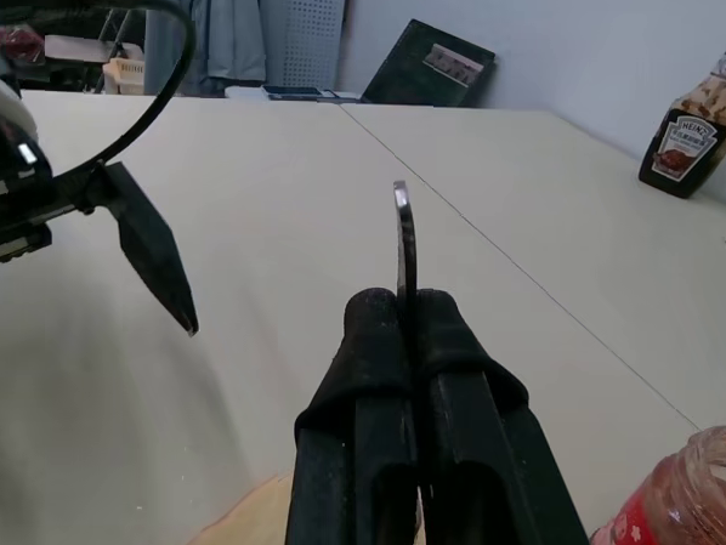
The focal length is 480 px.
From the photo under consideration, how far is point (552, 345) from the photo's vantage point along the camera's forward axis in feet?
1.020

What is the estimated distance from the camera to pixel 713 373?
32.0 cm

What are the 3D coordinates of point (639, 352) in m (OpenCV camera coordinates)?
(0.183, 0.053, 0.323)

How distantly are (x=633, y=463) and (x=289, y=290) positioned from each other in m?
0.211

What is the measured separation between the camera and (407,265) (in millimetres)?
84

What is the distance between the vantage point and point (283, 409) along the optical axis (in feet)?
0.761

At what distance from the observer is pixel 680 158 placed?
0.565 m

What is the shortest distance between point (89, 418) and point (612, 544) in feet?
0.712

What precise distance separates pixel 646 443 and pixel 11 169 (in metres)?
0.316

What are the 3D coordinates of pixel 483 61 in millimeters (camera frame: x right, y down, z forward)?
(224, -392, 897)

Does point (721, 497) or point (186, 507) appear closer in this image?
point (721, 497)

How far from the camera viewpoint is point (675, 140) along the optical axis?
1.848 ft

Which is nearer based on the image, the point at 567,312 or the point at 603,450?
the point at 603,450

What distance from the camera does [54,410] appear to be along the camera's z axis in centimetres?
20.8

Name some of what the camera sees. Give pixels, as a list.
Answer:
- spoon (401, 242)

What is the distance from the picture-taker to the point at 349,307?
3.60 inches

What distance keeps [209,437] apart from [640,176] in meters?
0.598

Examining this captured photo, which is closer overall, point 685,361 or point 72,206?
point 72,206
